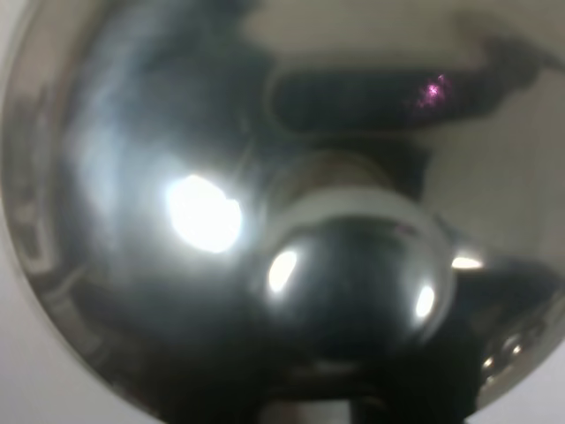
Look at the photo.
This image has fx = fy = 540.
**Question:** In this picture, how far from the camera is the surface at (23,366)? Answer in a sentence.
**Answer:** The depth of the surface at (23,366) is 182 millimetres.

